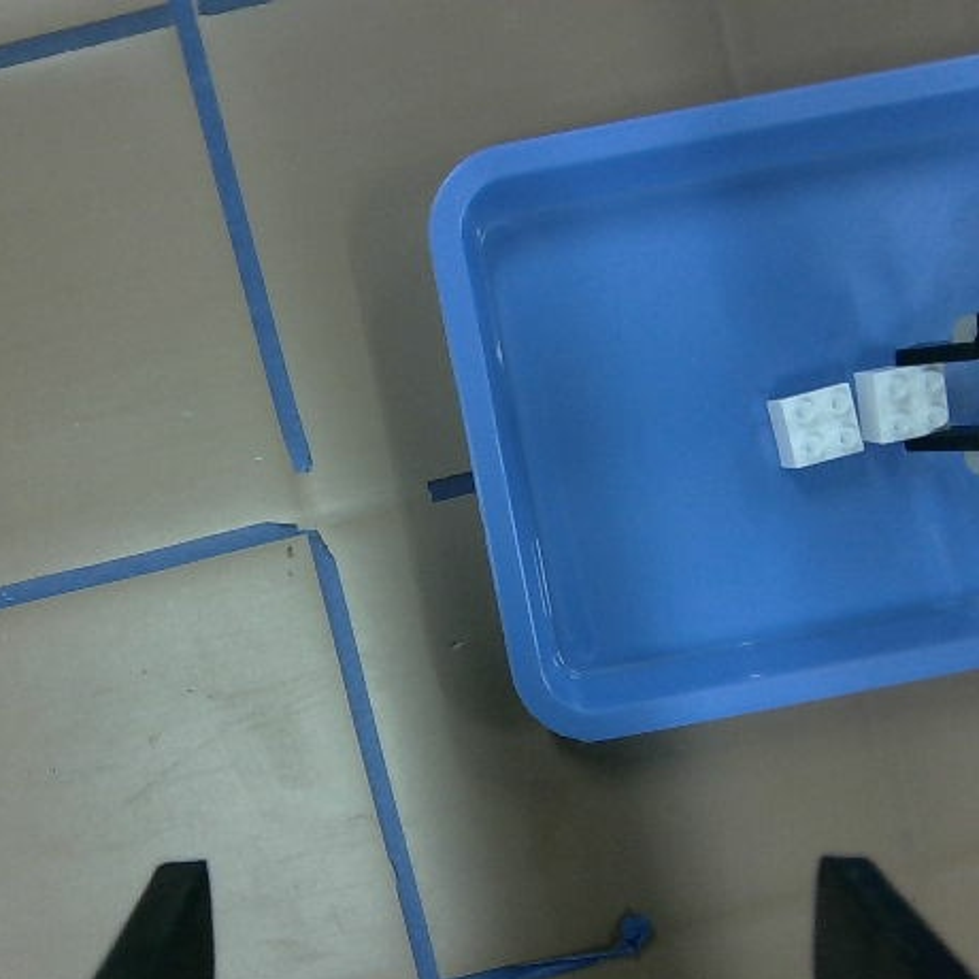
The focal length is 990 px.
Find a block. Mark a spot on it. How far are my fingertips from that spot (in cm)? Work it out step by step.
Where the fingertips would meet: pixel (518, 868), depth: about 16.0 cm
Block: pixel (816, 430), depth: about 44.4 cm
Ahead = object depth - fingertip depth = 44.4 - 16.0 = 28.4 cm
Right of the fingertips: about 15.6 cm
Down from the fingertips: about -9.5 cm
Straight-line distance = sqrt(ahead^2 + right^2 + down^2) = sqrt(28.4^2 + 15.6^2 + (-9.5)^2) = 33.8 cm
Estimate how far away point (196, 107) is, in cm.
45.3
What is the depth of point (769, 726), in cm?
47.6
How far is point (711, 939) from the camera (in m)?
0.484
